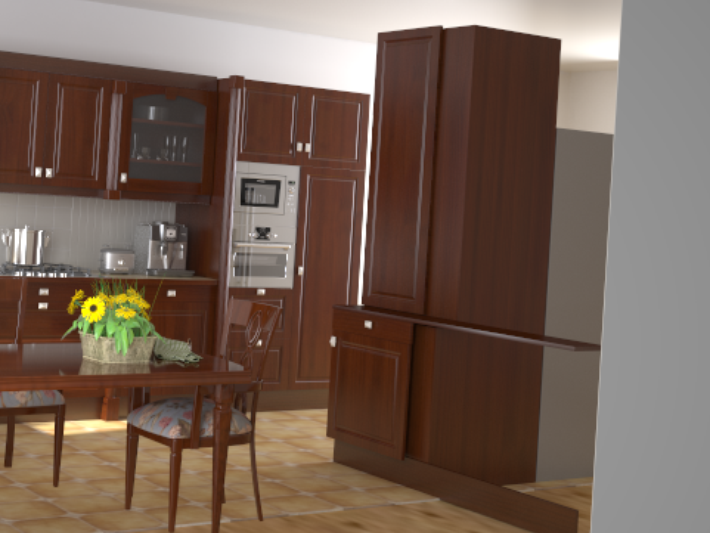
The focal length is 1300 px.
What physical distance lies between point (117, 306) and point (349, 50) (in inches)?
196

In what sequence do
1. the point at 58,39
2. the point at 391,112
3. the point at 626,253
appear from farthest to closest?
the point at 58,39
the point at 391,112
the point at 626,253

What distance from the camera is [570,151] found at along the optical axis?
652 centimetres

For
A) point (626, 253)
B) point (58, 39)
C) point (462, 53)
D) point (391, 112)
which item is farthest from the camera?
point (58, 39)

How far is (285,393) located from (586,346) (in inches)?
126

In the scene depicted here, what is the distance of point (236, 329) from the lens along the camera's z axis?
7920mm

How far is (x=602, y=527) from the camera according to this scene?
157 centimetres

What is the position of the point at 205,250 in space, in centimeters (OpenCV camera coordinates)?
(-91, -10, 792)

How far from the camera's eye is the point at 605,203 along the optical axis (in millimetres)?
6691

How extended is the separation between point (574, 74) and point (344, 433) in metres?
4.68

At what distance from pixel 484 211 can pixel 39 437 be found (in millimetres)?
2601

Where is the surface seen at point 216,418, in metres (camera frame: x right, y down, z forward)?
(-0.45, 0.49, 4.26)

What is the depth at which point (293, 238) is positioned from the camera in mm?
8106

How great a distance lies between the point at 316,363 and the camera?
326 inches

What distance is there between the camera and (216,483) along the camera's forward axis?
4.26 meters

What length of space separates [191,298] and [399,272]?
1.72m

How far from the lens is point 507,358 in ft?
20.9

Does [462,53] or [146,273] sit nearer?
[462,53]

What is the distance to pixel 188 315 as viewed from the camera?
7705 millimetres

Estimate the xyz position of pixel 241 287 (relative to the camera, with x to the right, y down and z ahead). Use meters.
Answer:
(-0.69, 0.12, 7.93)

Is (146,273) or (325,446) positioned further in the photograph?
(146,273)

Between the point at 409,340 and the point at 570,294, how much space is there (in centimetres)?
96
